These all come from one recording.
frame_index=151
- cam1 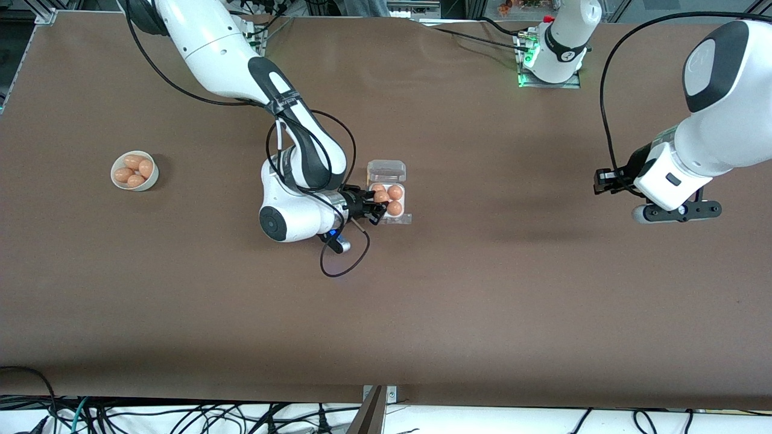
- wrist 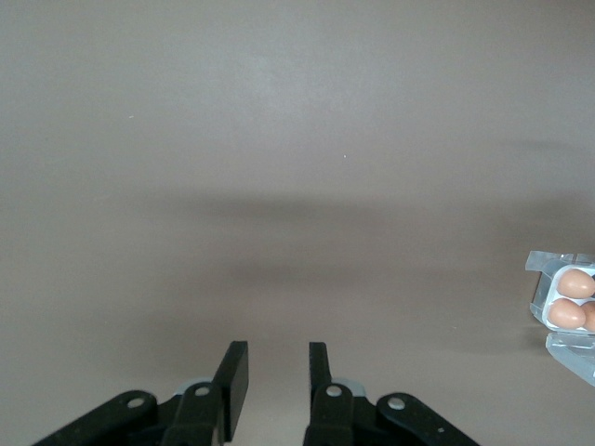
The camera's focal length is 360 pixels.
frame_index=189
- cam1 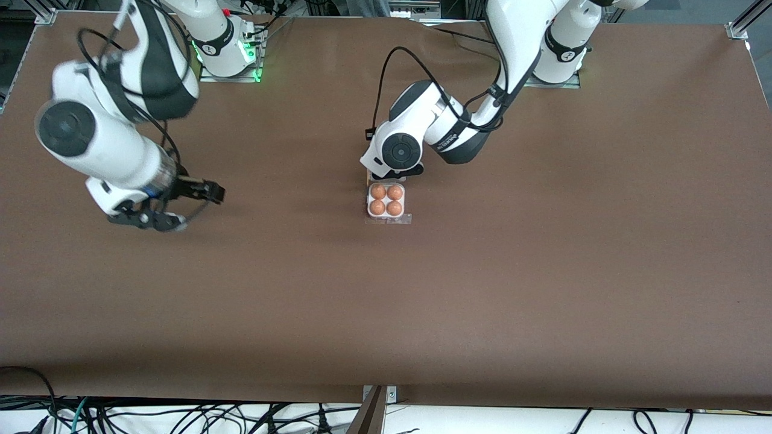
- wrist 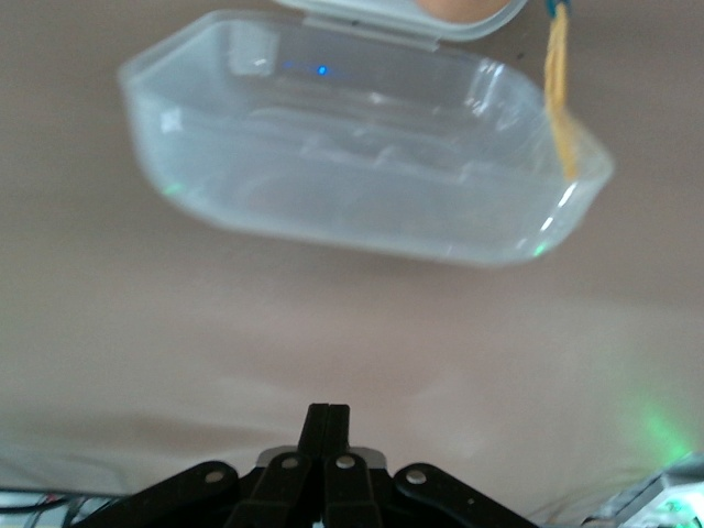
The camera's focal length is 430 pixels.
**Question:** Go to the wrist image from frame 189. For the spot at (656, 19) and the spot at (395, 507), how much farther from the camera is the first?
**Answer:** About 0.071 metres.

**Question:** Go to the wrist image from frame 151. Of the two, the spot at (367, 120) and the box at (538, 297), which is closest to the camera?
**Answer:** The spot at (367, 120) is nearer.

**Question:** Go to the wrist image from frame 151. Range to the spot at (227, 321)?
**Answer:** Close to 0.520 metres.

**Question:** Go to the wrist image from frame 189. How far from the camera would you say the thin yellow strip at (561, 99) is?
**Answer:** The depth is 0.182 metres.

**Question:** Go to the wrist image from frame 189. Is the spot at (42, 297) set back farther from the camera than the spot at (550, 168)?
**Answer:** Yes

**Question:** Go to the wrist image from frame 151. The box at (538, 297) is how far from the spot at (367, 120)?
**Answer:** Somewhere around 0.367 metres.

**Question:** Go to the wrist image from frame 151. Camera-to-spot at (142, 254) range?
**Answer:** The spot at (142, 254) sits about 0.488 metres away.

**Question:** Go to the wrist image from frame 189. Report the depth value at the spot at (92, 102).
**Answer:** Depth: 0.203 metres.

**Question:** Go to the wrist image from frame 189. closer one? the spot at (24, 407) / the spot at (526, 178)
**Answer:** The spot at (526, 178) is the nearer one.

